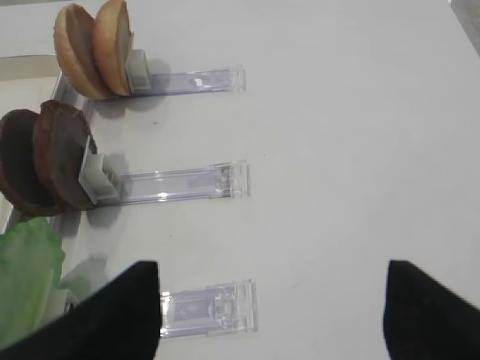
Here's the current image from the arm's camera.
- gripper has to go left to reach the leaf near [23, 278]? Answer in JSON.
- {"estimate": true}
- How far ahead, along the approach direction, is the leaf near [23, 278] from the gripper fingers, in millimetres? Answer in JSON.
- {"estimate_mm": 139}
